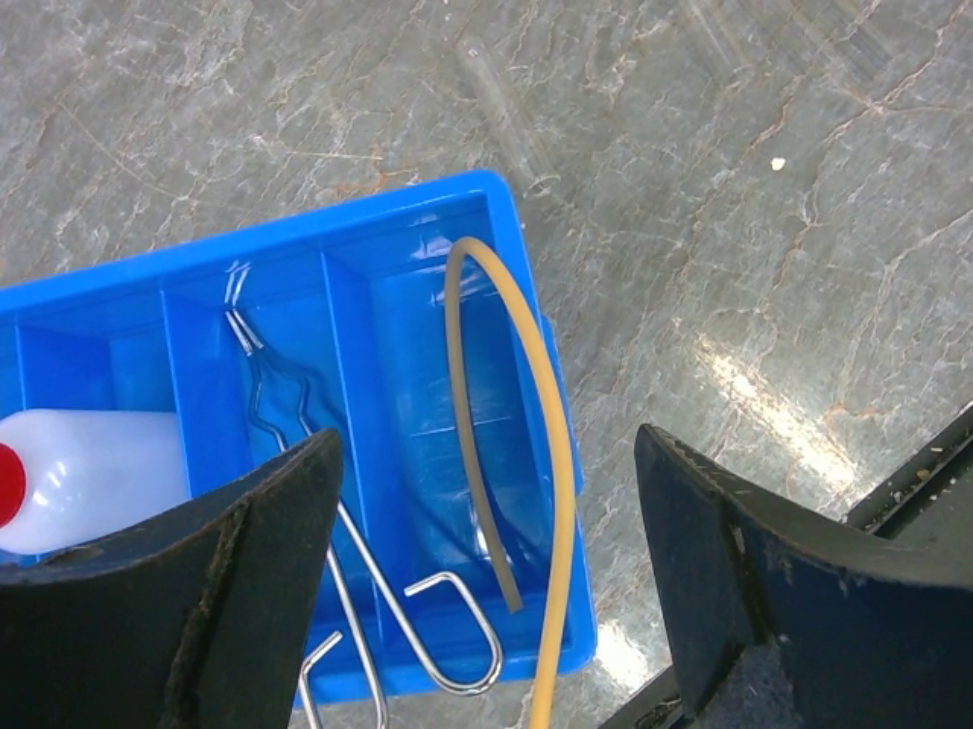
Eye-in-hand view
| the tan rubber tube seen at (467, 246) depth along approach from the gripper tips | 12 centimeters. |
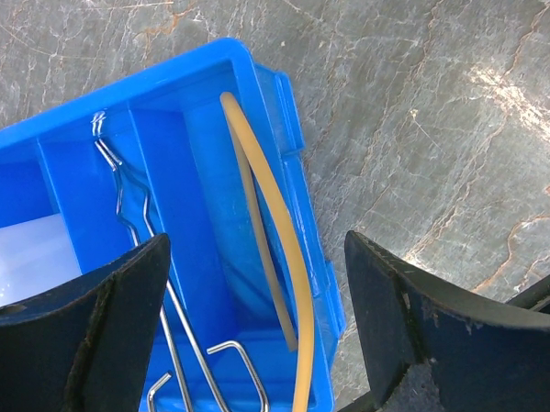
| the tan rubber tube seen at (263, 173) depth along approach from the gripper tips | 3 centimeters. |
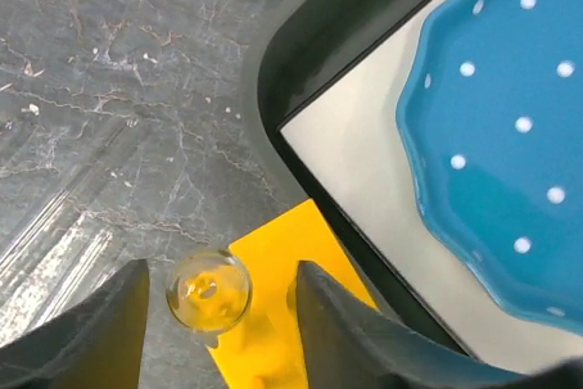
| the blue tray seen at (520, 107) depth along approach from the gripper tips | 11 centimeters. |
